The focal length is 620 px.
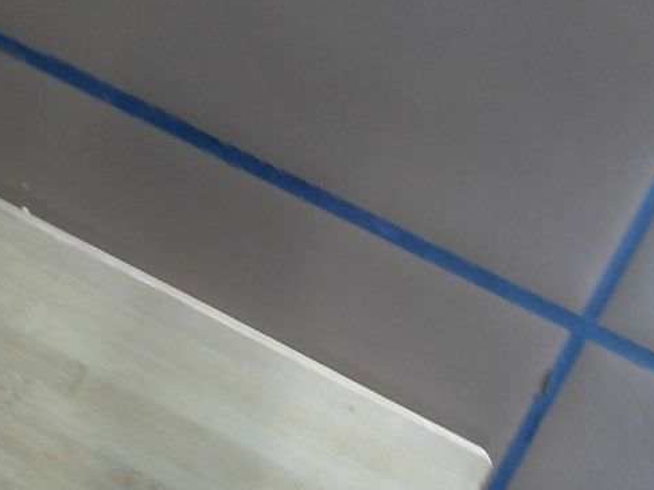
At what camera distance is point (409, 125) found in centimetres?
33.4

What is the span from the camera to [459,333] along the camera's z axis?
1.114 feet

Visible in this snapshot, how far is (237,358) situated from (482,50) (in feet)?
0.692

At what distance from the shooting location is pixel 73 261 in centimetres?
32.9

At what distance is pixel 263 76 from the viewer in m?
0.333

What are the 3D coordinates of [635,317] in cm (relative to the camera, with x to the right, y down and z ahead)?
(17.1, 4.0, 33.9)

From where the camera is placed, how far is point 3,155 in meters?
0.335

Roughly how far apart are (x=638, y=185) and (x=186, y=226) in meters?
0.248

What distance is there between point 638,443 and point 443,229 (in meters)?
0.162

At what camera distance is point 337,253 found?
13.29 inches

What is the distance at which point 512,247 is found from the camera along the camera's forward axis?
337 millimetres

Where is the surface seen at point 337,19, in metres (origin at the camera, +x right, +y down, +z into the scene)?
(0.005, -0.121, 0.331)

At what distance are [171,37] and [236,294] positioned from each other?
0.141 m

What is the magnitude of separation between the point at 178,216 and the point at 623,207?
0.796ft

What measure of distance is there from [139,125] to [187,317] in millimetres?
105

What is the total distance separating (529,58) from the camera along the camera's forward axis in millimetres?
332

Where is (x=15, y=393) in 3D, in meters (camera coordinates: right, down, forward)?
(-0.161, 0.077, 0.331)

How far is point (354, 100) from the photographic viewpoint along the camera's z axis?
334mm
